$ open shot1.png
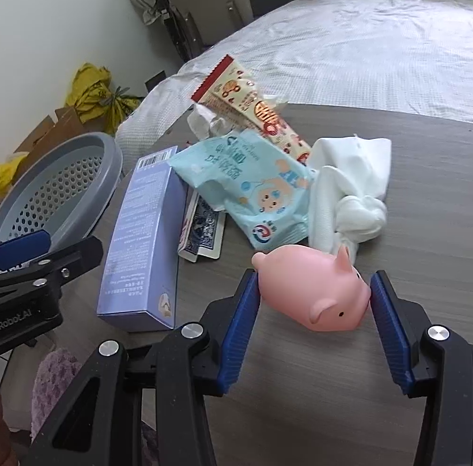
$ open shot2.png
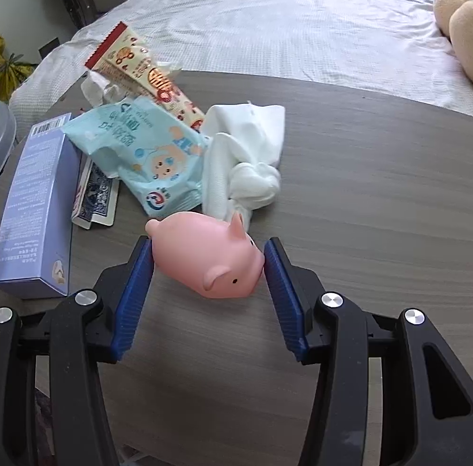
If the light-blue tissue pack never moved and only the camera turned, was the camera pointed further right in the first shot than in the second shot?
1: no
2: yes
1
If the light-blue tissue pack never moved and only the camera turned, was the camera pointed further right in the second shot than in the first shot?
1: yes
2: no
1
